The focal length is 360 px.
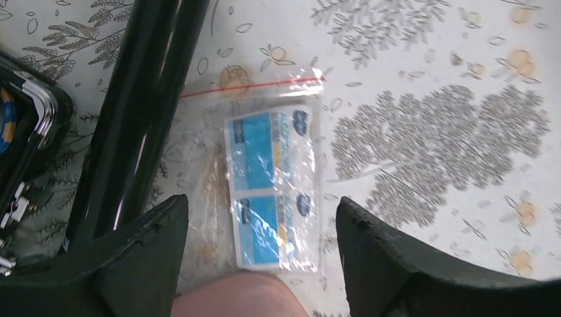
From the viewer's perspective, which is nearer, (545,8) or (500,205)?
(545,8)

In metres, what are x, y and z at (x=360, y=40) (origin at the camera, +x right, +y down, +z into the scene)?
(0.045, -0.066, 0.204)

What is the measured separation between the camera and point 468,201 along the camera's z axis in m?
0.235

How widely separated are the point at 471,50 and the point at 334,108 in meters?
0.084

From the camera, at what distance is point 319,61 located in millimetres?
205

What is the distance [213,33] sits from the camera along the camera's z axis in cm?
19.7

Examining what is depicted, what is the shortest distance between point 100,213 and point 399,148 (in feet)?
0.563

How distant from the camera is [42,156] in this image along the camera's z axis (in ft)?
0.584

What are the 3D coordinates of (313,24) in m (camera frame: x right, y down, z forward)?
(0.018, -0.074, 0.200)

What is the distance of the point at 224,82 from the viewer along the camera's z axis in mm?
204

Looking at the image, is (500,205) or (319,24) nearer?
(319,24)

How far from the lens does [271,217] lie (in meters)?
0.218

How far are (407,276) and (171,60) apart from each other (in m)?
0.141

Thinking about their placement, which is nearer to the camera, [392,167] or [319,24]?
[319,24]

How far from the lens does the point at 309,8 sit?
197 millimetres

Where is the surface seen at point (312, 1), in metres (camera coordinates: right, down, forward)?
(0.017, -0.085, 0.197)

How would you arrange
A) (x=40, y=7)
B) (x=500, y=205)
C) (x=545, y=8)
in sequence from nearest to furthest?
(x=40, y=7), (x=545, y=8), (x=500, y=205)

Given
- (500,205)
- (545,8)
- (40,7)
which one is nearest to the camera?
(40,7)

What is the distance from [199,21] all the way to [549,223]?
251mm

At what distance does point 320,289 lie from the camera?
24.3 centimetres

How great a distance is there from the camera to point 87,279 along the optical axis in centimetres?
6.5

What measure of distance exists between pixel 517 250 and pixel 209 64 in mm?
233

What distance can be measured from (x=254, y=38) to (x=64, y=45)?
0.104 m
